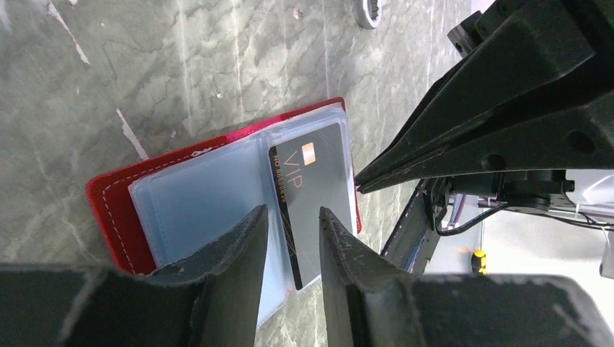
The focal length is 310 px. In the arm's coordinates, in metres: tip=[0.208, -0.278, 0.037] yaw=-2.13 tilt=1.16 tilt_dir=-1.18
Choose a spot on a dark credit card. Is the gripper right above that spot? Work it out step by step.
Dark credit card: at (316, 189)
Spot straight below the gripper: (275, 209)
Error right in the image ≈ 0.028 m
Error up in the image ≈ 0.008 m
Image right, in the arm's axes = (cos(yaw), sin(yaw)) = (cos(-2.13), sin(-2.13)) = (-0.531, -0.848)
Image up, in the arm's axes = (-sin(yaw), cos(yaw)) = (0.848, -0.531)
Move = error right × image right + error up × image up = 0.028 × (-0.531, -0.848) + 0.008 × (0.848, -0.531) = (-0.008, -0.028) m
Target = tip + move = (0.208, -0.278) + (-0.008, -0.028) = (0.200, -0.306) m
Length of the move = √((-0.008)² + (-0.028)²) = 0.029 m
Lined up (within 0.02 m)? 0.029 ≥ 0.02, so no
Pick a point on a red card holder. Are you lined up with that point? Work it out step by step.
Red card holder: at (112, 217)
Spot straight below the gripper: (275, 209)
Error right in the image ≈ -0.070 m
Error up in the image ≈ 0.004 m
Image right, in the arm's axes = (cos(yaw), sin(yaw)) = (cos(-2.13), sin(-2.13)) = (-0.531, -0.848)
Image up, in the arm's axes = (-sin(yaw), cos(yaw)) = (0.848, -0.531)
Move = error right × image right + error up × image up = -0.070 × (-0.531, -0.848) + 0.004 × (0.848, -0.531) = (0.041, 0.057) m
Target = tip + move = (0.208, -0.278) + (0.041, 0.057) = (0.249, -0.221) m
Length of the move = √(0.041² + 0.057²) = 0.070 m
Lined up (within 0.02 m)? 0.070 ≥ 0.02, so no
